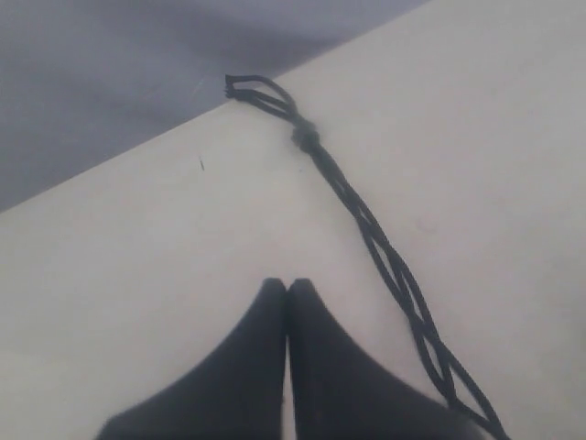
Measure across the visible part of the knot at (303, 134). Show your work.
Physical size: about 3.1 cm
Opposite edges: (295, 143), (313, 125)
Size in the image = sqrt((313 - 295)^2 + (143 - 125)^2) = 25 px
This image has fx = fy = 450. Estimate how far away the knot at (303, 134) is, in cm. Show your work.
Depth = focal length * physical size / size in the image = 450 * 3.1 / 25 = 55.8 cm
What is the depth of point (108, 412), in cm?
37.8
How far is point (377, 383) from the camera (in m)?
0.065
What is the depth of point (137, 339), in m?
0.413
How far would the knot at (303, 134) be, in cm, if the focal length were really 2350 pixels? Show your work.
Depth = focal length * physical size / size in the image = 2350 * 3.1 / 25 = 291.4 cm
